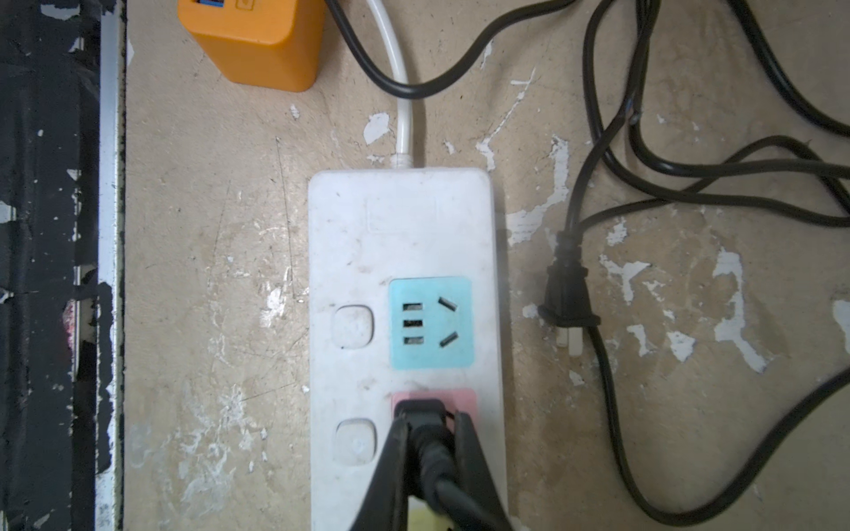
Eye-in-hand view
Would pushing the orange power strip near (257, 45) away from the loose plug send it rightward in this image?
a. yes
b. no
b

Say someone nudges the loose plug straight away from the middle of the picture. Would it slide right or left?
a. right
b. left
a

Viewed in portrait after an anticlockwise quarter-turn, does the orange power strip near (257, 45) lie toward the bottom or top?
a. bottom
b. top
a

